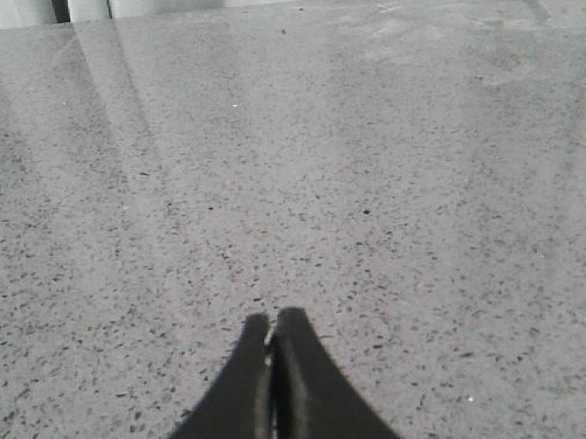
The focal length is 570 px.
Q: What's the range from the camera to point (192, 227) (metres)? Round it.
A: 0.27m
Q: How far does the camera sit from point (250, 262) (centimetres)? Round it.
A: 24cm
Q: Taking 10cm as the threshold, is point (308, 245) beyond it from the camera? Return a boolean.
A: true
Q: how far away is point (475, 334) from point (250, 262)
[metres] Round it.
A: 0.09m
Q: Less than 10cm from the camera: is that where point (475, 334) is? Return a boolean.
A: false
